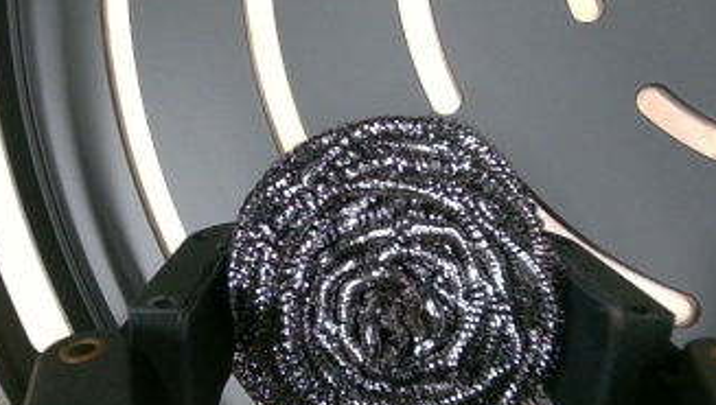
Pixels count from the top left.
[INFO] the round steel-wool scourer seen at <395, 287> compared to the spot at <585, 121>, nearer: the round steel-wool scourer seen at <395, 287>
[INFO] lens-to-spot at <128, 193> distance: 127 mm
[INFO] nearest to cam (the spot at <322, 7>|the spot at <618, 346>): the spot at <618, 346>
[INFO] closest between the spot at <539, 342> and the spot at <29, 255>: the spot at <539, 342>
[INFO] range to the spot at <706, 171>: 121 mm
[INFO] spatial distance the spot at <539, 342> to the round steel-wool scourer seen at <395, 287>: 23 mm
